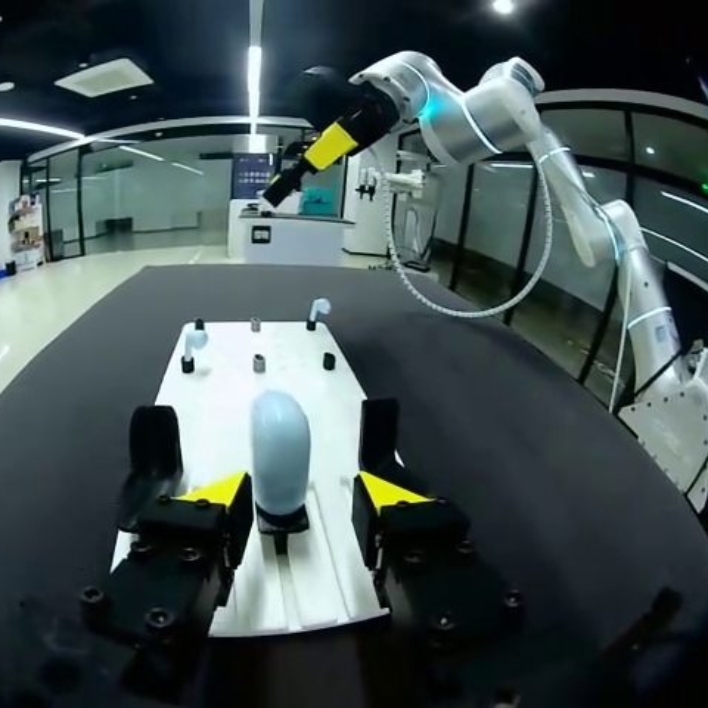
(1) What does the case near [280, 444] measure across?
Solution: Approx. 0.020 m
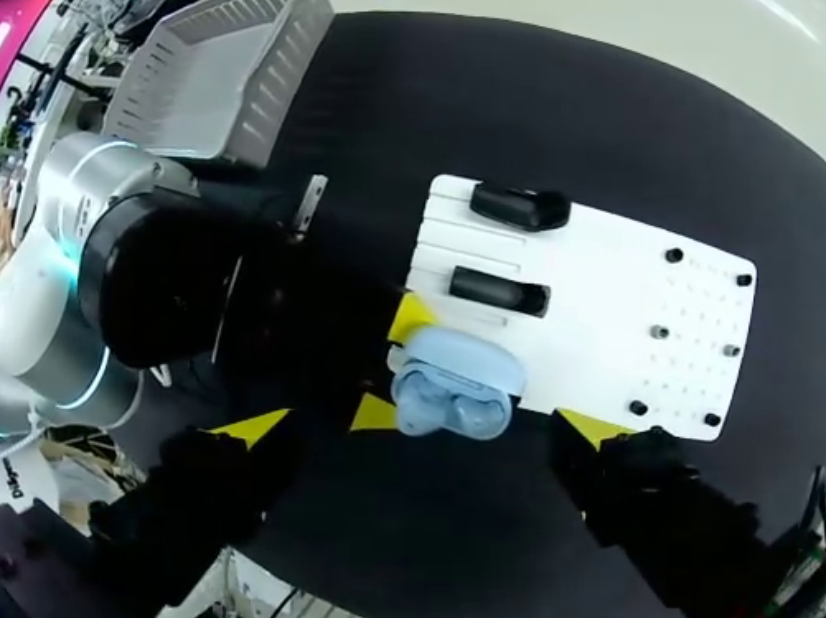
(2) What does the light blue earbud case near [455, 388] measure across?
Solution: Approx. 0.048 m
